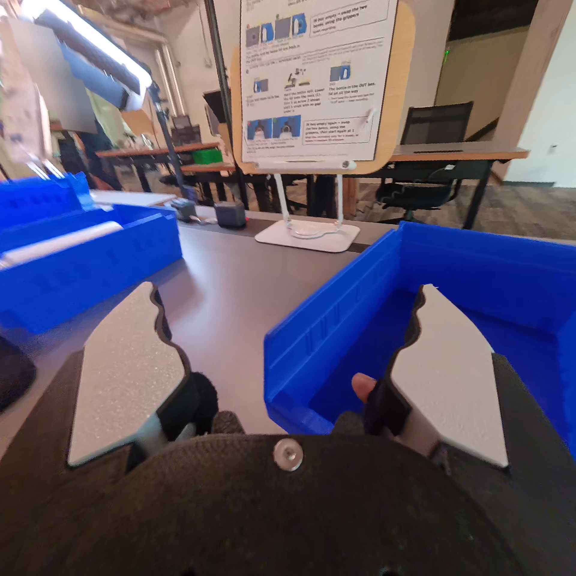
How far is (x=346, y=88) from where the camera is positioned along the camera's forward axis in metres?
0.414

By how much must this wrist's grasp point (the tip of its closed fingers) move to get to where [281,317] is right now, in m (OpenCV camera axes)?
(-0.008, 0.049, 0.196)

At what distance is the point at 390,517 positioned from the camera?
4.2 cm

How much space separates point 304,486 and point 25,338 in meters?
0.463

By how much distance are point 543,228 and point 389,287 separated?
2.901m

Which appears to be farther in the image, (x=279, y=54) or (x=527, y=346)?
(x=279, y=54)

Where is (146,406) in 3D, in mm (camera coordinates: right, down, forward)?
(-36, 31, 62)

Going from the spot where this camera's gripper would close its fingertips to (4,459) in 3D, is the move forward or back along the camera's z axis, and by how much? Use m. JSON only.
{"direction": "back", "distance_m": 0.093}

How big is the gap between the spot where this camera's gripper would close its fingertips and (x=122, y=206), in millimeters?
577

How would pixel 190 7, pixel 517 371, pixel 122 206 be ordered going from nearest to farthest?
pixel 517 371 → pixel 122 206 → pixel 190 7

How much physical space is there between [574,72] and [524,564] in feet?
16.151

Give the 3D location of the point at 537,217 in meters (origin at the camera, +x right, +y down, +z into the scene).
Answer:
(2.514, -0.713, 2.438)

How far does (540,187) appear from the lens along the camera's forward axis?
3.363 meters

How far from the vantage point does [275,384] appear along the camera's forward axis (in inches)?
7.39

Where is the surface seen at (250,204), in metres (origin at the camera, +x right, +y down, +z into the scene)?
(-0.527, -1.155, 3.353)

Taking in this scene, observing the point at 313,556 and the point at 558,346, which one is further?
the point at 558,346

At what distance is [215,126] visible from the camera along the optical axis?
2.816 metres

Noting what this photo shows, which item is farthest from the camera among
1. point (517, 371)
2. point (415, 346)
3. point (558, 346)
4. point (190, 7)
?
point (190, 7)

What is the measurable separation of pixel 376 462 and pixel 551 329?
0.373m

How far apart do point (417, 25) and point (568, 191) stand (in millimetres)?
4449

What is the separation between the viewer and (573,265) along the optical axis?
0.251 meters

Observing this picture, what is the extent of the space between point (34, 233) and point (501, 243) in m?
0.742

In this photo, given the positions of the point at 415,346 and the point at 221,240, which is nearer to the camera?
the point at 415,346

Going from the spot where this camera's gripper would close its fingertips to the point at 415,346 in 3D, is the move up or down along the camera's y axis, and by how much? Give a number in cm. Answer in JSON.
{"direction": "down", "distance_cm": 2.8}

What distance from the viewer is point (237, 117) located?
51.8 centimetres

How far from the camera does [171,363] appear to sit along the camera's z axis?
74 millimetres

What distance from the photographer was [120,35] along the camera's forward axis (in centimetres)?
399.5
